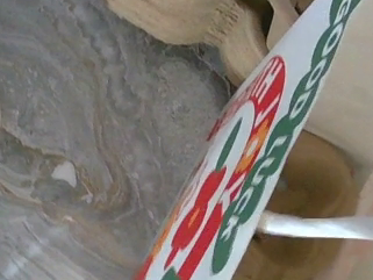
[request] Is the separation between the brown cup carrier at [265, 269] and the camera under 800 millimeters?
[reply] yes
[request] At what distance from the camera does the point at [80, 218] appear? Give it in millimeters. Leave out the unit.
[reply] 361
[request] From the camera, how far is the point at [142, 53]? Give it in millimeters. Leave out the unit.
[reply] 377
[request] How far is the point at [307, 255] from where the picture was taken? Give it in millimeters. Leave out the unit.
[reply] 320
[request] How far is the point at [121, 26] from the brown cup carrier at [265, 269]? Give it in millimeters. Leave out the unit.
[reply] 222
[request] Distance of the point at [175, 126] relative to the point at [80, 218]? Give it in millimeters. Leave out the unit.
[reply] 108
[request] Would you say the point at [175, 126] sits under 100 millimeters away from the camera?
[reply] no
